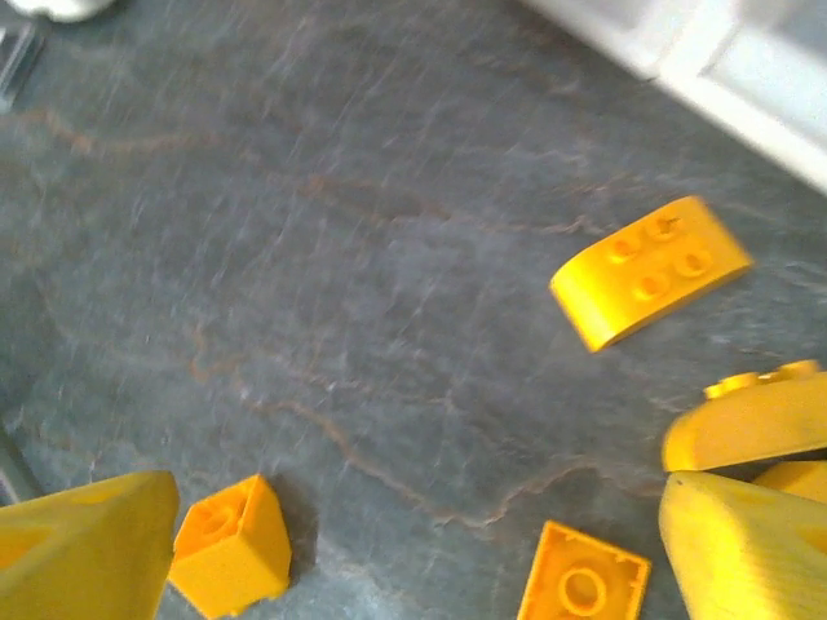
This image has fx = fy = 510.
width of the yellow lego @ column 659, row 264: 3 cm
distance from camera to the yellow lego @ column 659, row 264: 17 cm
